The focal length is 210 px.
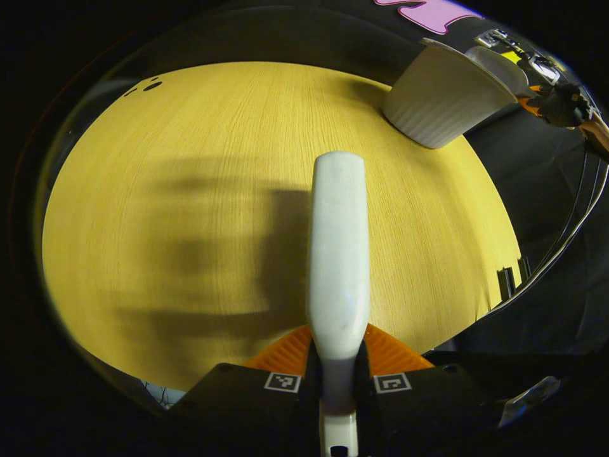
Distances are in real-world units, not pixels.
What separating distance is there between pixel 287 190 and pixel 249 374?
0.177 m

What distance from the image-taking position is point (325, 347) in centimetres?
8.6

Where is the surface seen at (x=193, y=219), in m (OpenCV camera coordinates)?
(-0.104, -0.010, 0.169)

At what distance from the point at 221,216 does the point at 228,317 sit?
0.328 ft

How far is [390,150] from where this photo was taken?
26.8 centimetres

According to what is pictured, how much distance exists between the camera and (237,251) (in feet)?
0.552

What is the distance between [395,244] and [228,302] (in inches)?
7.15

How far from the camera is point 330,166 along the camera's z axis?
0.120 m

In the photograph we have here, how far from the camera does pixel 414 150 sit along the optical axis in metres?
0.287

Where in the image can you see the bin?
(441, 98)

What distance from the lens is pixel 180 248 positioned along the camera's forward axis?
15.7 cm

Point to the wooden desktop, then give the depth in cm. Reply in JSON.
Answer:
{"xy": [188, 209], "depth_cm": 17.1}

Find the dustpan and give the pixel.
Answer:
(495,63)

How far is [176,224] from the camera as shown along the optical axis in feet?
0.537

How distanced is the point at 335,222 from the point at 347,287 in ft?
0.126

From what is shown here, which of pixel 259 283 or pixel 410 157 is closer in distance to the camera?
pixel 259 283

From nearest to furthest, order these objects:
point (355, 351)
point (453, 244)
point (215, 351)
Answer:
1. point (355, 351)
2. point (215, 351)
3. point (453, 244)

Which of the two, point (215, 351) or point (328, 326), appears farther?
point (215, 351)

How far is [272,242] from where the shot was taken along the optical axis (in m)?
0.178

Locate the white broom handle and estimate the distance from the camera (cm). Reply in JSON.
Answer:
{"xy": [339, 247], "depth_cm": 10.0}

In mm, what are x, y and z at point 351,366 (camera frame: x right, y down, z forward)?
(21, 84, 83)
